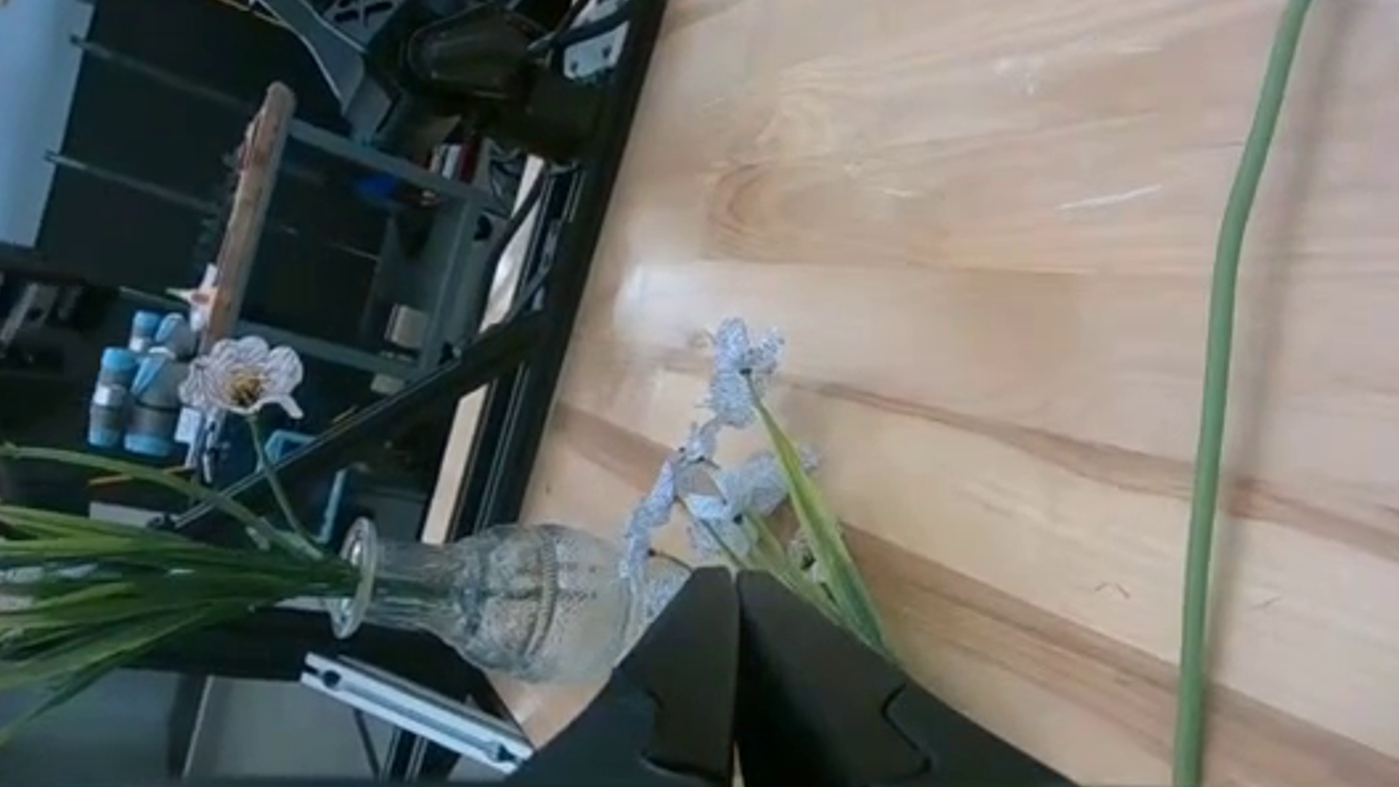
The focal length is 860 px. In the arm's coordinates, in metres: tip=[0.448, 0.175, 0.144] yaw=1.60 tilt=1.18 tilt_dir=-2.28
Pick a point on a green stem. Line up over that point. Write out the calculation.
Green stem: at (1220, 329)
Where the gripper would land: (1319, 640)
Error right in the picture ≈ -0.007 m
Error up in the picture ≈ 0.075 m
Picture right, in the arm's axes = (cos(yaw), sin(yaw)) = (cos(1.60), sin(1.60)) = (-0.029, 1.000)
Picture up, in the arm's axes = (-sin(yaw), cos(yaw)) = (-1.000, -0.029)
Move = error right × picture right + error up × picture up = -0.007 × (-0.029, 1.000) + 0.075 × (-1.000, -0.029) = (-0.075, -0.009) m
Target = tip + move = (0.448, 0.175) + (-0.075, -0.009) = (0.373, 0.166) m
Length of the move = √((-0.075)² + (-0.009)²) = 0.076 m
Already lined up (within 0.02 m)? 0.076 ≥ 0.02, so no
